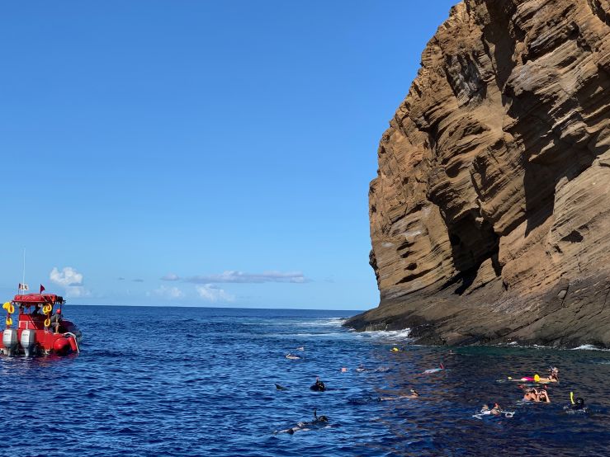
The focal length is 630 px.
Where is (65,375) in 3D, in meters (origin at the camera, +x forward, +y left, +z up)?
(41.09, 15.61, -9.61)

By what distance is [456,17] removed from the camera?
69.5 meters

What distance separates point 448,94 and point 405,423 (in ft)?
159

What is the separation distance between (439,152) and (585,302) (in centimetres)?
2796

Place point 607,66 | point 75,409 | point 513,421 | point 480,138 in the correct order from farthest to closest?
point 480,138, point 607,66, point 75,409, point 513,421

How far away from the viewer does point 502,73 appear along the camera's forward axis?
58.4m

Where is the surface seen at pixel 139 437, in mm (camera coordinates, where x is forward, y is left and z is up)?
(23679, 6205, -7866)

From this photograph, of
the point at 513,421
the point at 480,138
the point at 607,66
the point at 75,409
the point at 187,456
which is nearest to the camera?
the point at 187,456

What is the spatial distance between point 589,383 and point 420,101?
51.2 m

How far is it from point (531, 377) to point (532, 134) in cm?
2347

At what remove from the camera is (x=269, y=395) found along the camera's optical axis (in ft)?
111

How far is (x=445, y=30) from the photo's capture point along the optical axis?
2799 inches

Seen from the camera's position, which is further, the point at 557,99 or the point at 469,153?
the point at 469,153

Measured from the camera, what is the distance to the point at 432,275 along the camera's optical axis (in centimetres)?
7797

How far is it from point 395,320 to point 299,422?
53.9m

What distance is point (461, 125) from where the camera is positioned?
61.6 meters

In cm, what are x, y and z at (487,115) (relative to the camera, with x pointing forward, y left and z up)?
(6030, -1724, 1064)

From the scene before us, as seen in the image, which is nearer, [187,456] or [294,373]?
[187,456]

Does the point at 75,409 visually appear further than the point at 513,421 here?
Yes

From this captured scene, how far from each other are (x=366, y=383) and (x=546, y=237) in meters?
21.3

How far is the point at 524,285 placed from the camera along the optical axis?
51006 millimetres

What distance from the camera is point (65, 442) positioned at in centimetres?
2290

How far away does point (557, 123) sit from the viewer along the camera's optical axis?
4730 centimetres
